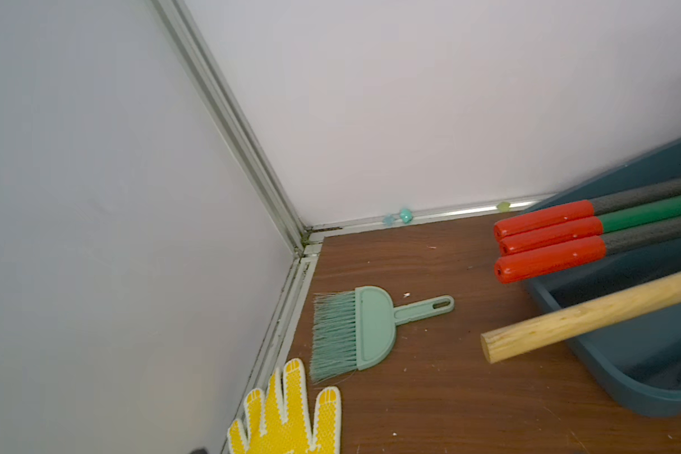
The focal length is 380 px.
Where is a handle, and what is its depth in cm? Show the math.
Pixel: (435, 306)
Edges: (394, 317), (454, 301)
Size in the image = sqrt((454 - 394)**2 + (317 - 301)**2) = 62 px
Real size ~ 8.0 cm
Distance from the camera = focal length * real size / size in the image = 380 * 8.0 / 62 = 49.0 cm
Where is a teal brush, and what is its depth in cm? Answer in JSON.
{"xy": [356, 318], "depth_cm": 50.2}
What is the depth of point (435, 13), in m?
0.436
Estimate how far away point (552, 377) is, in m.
0.390
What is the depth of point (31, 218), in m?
0.306
